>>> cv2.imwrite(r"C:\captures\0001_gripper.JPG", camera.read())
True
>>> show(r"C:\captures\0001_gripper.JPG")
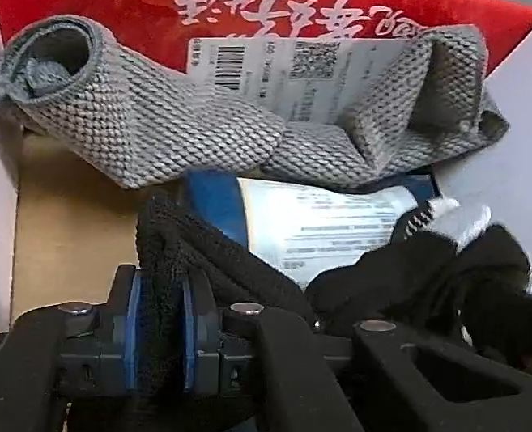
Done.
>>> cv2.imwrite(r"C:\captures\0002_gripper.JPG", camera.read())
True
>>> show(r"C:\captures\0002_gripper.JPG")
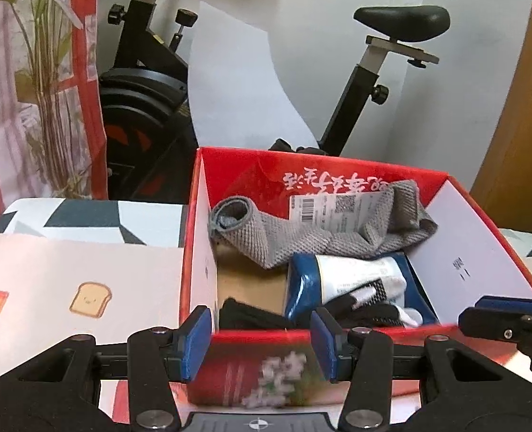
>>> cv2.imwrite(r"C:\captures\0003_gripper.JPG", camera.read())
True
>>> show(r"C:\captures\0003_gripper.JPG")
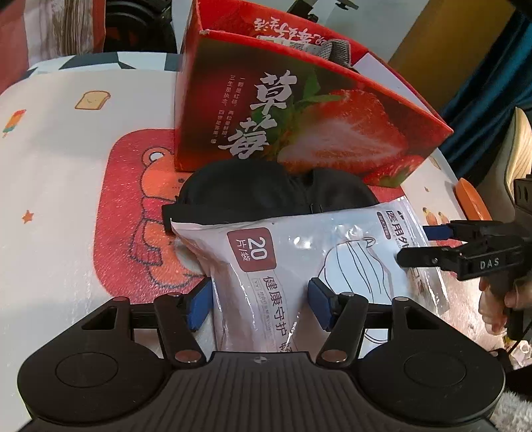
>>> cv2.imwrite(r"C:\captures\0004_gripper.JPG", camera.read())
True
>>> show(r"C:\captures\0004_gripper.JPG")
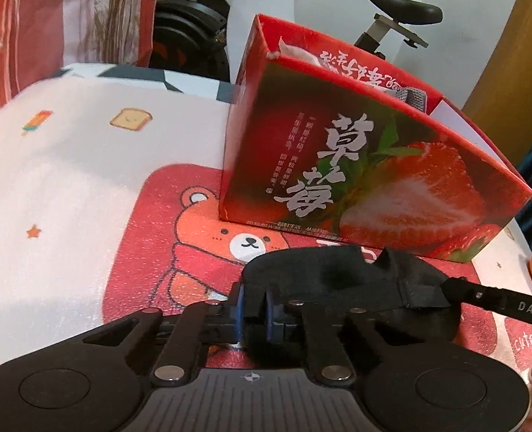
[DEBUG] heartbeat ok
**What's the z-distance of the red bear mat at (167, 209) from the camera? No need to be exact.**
208 millimeters

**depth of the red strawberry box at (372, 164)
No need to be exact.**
178 millimeters

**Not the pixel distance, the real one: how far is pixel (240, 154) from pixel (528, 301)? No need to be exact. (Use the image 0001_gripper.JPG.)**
154 millimeters

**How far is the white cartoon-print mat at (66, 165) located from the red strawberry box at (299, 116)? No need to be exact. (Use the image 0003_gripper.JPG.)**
213 millimeters

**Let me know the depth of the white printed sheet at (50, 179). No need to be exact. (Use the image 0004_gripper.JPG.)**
186 millimeters

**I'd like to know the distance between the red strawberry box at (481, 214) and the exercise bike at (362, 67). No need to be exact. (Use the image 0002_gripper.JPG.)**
614 millimeters

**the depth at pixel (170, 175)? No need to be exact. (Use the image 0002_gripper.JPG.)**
945 millimeters

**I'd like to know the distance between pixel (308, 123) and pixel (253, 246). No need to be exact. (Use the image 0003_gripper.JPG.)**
115 millimeters

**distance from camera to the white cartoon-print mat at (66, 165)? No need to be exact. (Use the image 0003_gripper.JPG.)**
174 millimeters

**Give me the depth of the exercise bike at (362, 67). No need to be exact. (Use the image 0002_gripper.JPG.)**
828 millimeters

